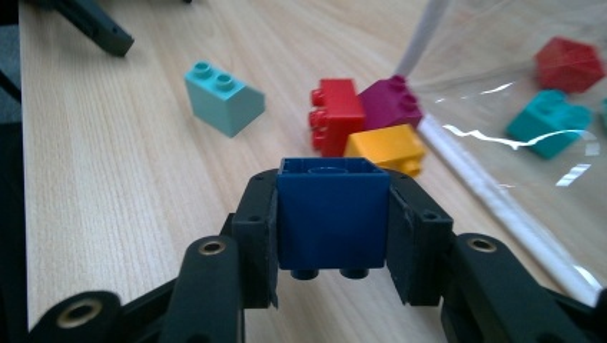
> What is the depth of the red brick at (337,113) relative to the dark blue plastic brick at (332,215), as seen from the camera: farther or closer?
Farther.
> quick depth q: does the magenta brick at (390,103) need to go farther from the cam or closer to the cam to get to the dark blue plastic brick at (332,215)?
Closer.
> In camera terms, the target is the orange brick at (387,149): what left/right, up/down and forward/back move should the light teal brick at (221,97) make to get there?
Right 0.081 m, then down 0.028 m, then back 0.017 m.
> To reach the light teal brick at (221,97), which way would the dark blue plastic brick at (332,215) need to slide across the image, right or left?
Left.
